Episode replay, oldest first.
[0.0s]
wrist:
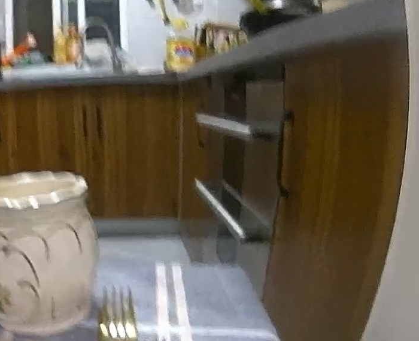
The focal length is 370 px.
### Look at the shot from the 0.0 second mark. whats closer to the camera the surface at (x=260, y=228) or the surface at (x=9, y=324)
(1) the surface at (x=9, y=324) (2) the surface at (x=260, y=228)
(1)

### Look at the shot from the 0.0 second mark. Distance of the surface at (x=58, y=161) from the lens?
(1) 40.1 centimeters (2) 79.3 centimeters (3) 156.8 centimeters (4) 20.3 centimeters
(3)

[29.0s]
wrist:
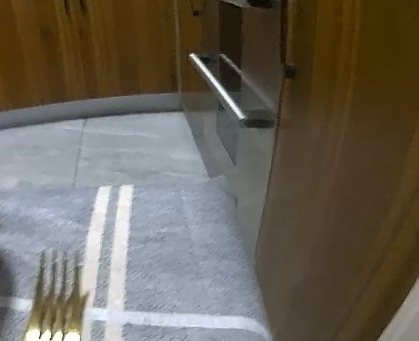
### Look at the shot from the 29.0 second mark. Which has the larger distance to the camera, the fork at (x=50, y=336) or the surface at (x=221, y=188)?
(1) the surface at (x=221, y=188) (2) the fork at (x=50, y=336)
(1)

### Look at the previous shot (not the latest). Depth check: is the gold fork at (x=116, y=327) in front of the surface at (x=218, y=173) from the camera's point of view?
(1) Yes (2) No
(1)

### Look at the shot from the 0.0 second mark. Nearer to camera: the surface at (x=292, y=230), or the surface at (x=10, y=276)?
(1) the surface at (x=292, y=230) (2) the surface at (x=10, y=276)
(2)

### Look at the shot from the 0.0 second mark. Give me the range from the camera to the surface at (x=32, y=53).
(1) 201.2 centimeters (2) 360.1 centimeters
(1)

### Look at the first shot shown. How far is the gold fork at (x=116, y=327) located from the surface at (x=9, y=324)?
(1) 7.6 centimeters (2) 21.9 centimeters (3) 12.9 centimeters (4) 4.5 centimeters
(1)

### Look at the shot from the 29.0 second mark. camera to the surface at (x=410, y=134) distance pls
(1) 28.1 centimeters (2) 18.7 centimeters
(1)

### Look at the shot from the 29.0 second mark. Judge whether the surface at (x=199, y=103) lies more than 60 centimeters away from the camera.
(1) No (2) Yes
(2)

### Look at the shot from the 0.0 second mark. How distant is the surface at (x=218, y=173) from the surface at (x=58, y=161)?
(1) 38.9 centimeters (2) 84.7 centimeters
(2)

